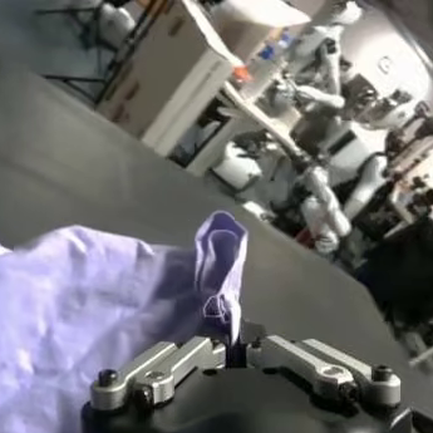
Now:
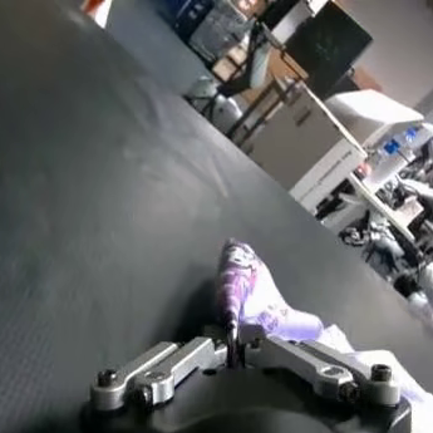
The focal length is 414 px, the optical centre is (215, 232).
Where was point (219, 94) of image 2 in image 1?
[105, 4]
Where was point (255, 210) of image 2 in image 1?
[25, 140]
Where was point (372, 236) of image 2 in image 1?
[268, 146]
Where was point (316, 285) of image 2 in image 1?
[96, 211]
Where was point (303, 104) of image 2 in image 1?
[175, 12]
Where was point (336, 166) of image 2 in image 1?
[208, 79]
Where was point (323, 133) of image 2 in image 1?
[192, 43]
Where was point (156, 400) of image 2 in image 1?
moved
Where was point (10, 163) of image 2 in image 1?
out of view
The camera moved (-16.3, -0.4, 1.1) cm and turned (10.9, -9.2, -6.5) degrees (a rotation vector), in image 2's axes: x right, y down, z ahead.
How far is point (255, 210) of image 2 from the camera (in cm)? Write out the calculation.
In image 1: (25, 140)
Lens distortion: small
Without the rotation = (25, 140) rotated by (-10.9, 9.2, 6.5) degrees = (111, 207)
Parallax in x = 111 - 255 = -144 px
Pixels from centre = 111 - 215 = -104 px
Depth = (focal length · move right - pixels from centre · move ahead) / parallax = (414 · (-16.3) - (-104) · 1.1) / (-144) = (-6748.2 - (-114.4)) / (-144) = -6633.8 / (-144) = 46.1 cm
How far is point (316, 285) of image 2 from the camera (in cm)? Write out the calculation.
In image 1: (96, 211)
Lens distortion: small
Without the rotation = (96, 211) rotated by (-10.9, 9.2, 6.5) degrees = (164, 280)
Parallax in x = 164 - 316 = -152 px
Pixels from centre = 164 - 215 = -51 px
Depth = (focal length · move right - pixels from centre · move ahead) / parallax = (414 · (-16.3) - (-51) · 1.1) / (-152) = (-6748.2 - (-56.1)) / (-152) = -6692.1 / (-152) = 44.0 cm
